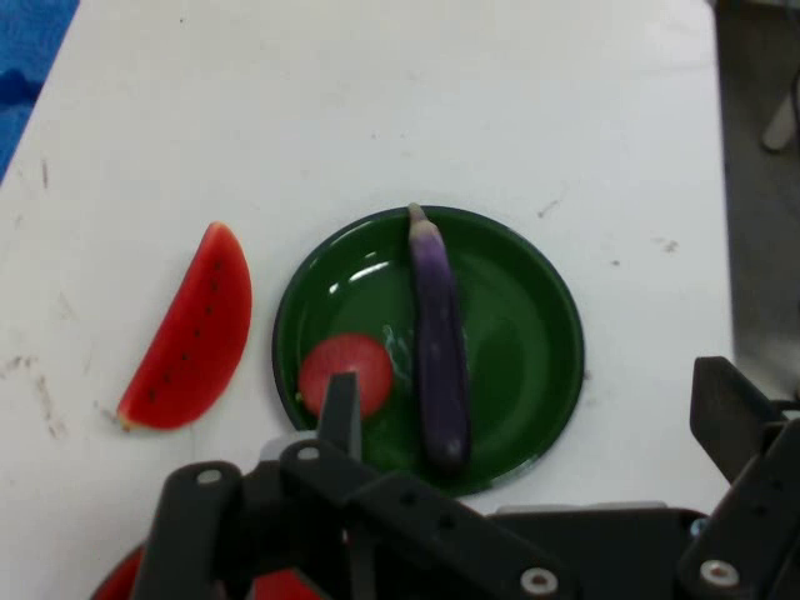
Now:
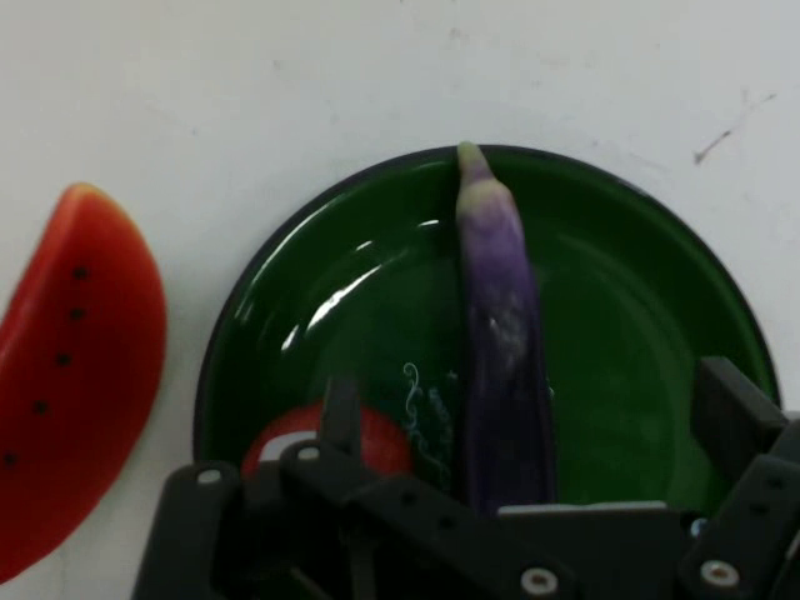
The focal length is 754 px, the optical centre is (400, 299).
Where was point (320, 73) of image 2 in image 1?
[332, 173]
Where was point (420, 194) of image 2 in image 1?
[391, 231]
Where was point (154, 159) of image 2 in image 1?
[239, 219]
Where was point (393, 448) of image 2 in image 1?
[381, 351]
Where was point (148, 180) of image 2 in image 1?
[236, 230]
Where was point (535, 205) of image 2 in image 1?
[452, 236]
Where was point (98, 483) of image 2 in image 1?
[216, 385]
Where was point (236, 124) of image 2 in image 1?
[285, 200]
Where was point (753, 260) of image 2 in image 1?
[569, 265]
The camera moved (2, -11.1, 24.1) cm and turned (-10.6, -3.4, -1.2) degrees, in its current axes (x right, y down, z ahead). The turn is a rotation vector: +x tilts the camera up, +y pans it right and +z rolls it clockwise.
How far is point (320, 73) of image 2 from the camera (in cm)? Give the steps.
In image 1: (332, 173)
Lens distortion: small
Without the rotation = (332, 173) rotated by (10.6, 3.4, 1.2) degrees = (379, 23)
Disparity in x = 379 − 320 = 59 px
Pixels from centre = 379 − 400 = -21 px
Depth = (focal length × move right − pixels from centre × move ahead) / disparity = (754 × 2 − (-21) × 24.1) / 59 = (1508 − (-506.1)) / 59 = 2014.1 / 59 = 34.1 cm
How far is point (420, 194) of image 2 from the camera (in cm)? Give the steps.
In image 1: (391, 231)
Lens distortion: small
Without the rotation = (391, 231) rotated by (10.6, 3.4, 1.2) degrees = (439, 86)
Disparity in y = 86 − 194 = -108 px
Pixels from centre = 86 − 299 = -213 px
Depth = (focal length × move down − pixels from centre × move ahead) / disparity = (754 × (-11.1) − (-213) × 24.1) / (-108) = (-8369.4 − (-5133.3)) / (-108) = -3236.1 / (-108) = 30.0 cm
